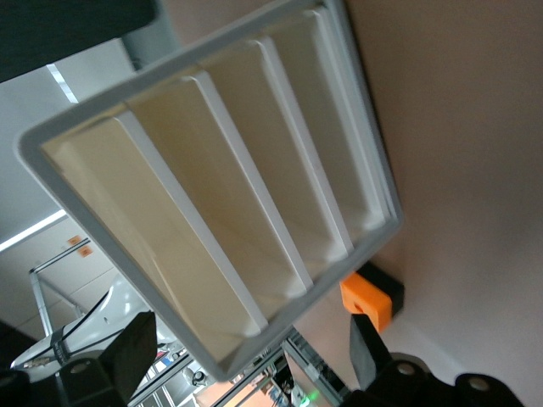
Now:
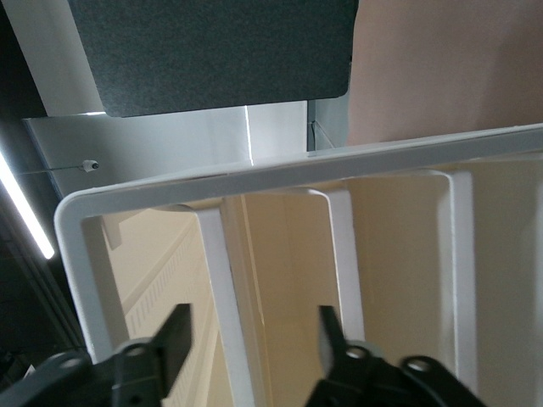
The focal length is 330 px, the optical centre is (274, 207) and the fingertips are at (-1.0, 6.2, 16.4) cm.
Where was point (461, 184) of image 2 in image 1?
[268, 46]
